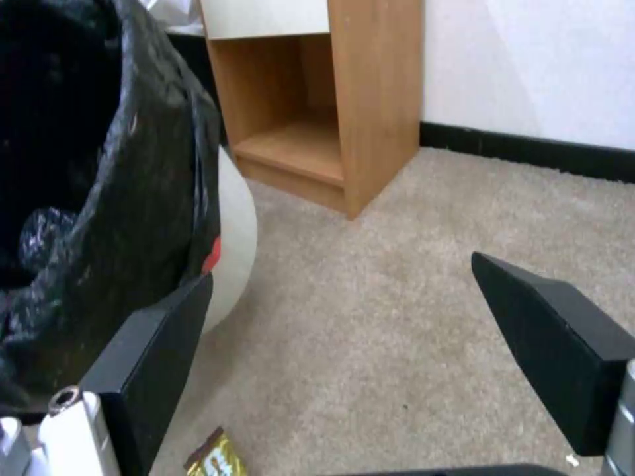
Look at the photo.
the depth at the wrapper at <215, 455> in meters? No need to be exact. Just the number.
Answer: 0.36
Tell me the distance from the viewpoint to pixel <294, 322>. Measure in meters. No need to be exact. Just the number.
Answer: 0.50
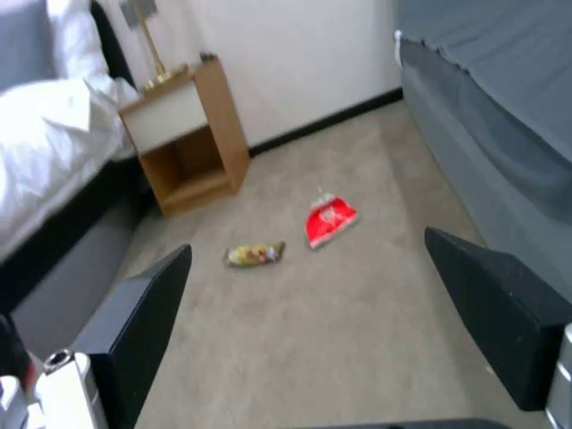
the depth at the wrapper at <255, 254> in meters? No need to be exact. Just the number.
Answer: 0.92
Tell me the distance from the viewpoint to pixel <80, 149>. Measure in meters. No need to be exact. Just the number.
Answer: 1.06
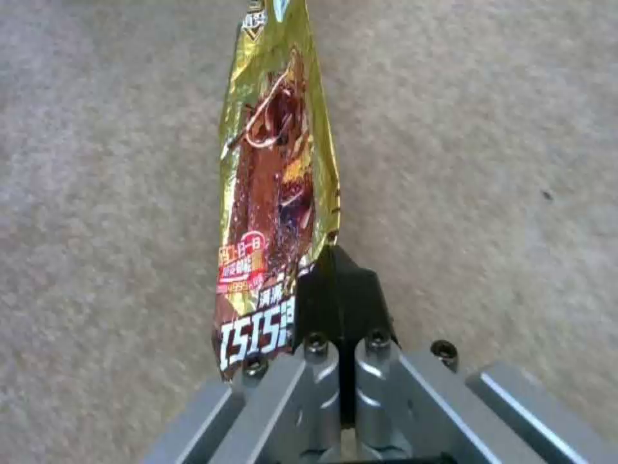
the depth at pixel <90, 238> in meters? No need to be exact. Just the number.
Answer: 0.18
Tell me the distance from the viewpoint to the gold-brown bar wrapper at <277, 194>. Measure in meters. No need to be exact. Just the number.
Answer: 0.14
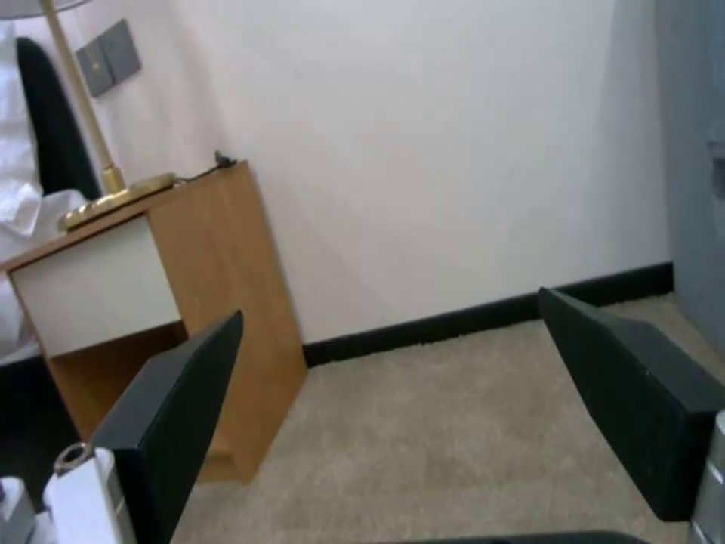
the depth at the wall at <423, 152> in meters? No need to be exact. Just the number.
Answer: 0.78
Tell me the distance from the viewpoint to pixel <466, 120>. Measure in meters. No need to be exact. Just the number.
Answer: 0.74
